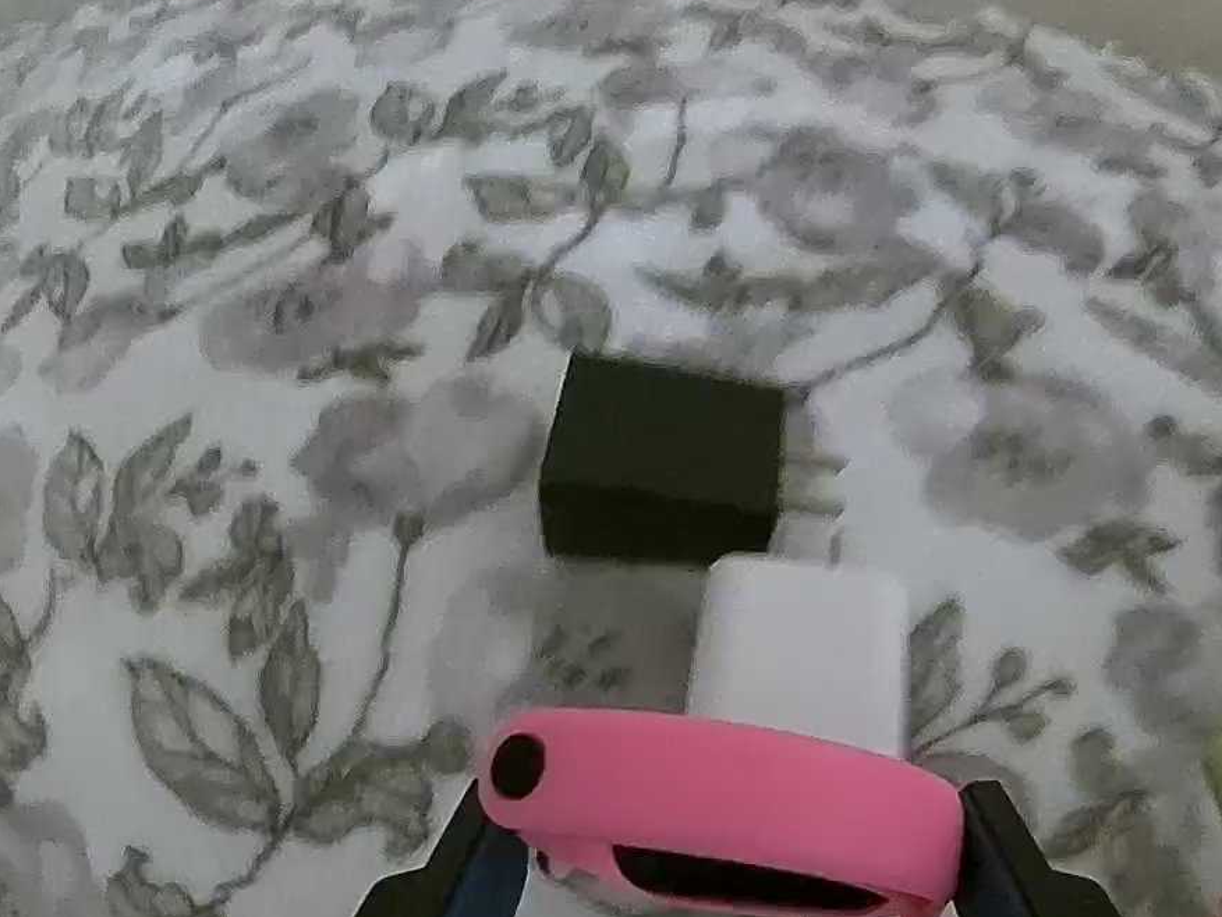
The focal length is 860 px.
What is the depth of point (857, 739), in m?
0.15
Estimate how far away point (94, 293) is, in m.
0.23
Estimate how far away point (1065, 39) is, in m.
0.34
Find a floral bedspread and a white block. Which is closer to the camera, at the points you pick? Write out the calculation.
Floral bedspread: pixel (87, 580), depth ≈ 18.4 cm
White block: pixel (799, 650), depth ≈ 16.2 cm
Depths: 16.2 < 18.4
Answer: white block
